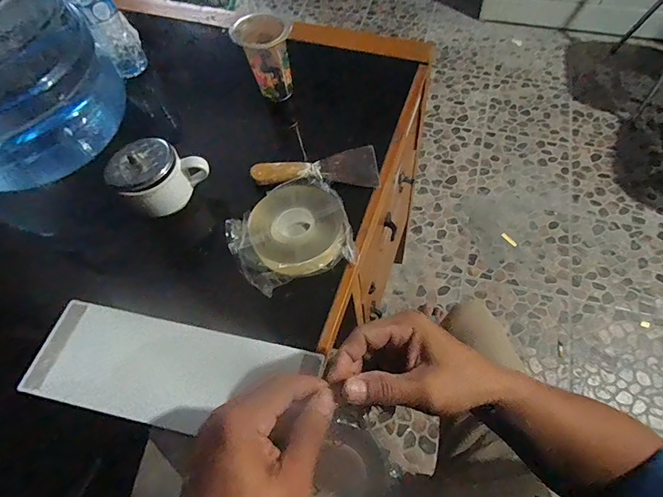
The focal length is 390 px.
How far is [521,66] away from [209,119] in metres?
1.550

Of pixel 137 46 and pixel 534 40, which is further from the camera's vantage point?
pixel 534 40

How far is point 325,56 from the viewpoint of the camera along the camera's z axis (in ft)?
2.125

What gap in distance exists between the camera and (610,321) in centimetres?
112.4

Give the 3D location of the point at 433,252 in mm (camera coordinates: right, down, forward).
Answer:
(350, 12, 1285)

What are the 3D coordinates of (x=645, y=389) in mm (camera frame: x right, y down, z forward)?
(890, 401, 1021)

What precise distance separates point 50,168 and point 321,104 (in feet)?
1.338

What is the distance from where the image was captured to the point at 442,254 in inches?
50.20

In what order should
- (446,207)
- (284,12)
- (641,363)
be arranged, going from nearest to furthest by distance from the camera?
(641,363)
(446,207)
(284,12)

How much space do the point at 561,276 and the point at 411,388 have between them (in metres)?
1.159

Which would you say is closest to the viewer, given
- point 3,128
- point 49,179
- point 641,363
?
point 3,128

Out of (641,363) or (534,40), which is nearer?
(641,363)

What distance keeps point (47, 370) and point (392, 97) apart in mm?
583

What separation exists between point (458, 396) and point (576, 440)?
0.130 m

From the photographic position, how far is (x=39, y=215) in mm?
673

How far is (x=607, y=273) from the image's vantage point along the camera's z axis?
1.197m

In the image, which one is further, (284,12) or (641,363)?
(284,12)

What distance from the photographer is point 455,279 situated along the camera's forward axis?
1.219 metres

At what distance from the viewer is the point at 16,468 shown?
0.717m

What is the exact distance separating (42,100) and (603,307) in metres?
1.417

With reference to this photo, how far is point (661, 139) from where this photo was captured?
58.22 inches

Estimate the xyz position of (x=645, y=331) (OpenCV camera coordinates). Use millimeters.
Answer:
(960, 255, 1102)

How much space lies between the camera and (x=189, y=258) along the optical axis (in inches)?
32.68
